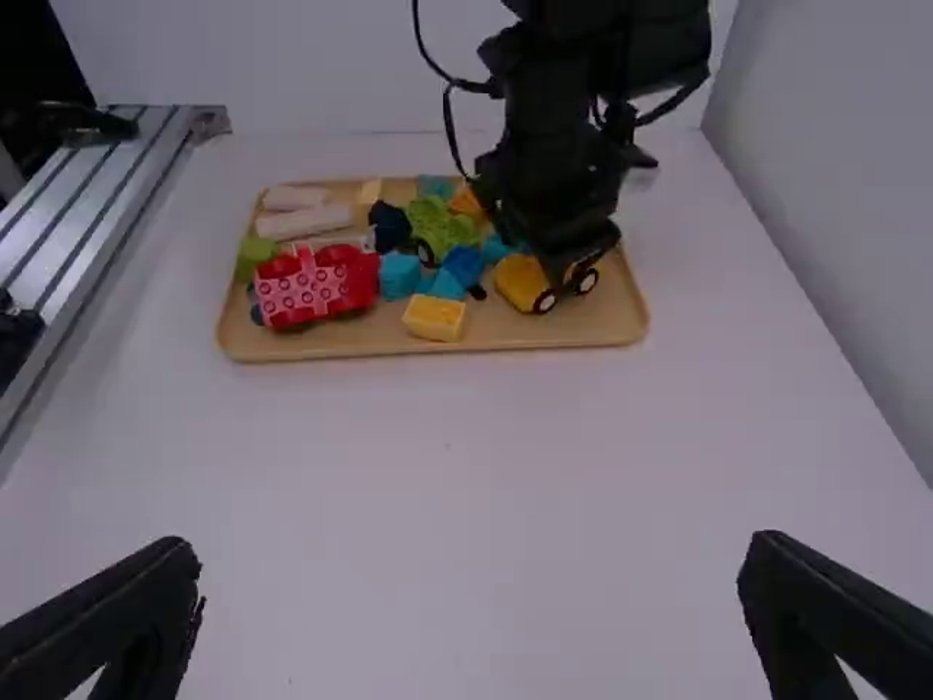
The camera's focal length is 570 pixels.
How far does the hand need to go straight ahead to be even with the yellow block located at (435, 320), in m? The yellow block located at (435, 320): 0.38 m.
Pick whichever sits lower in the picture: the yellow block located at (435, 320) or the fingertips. In the picture, the fingertips appear lower than the yellow block located at (435, 320).
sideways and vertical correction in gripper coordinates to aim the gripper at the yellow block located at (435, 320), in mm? The in-plane displacement from the gripper axis to the yellow block located at (435, 320) amounts to 30 mm to the left and 111 mm down.
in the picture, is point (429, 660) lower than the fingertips Yes.
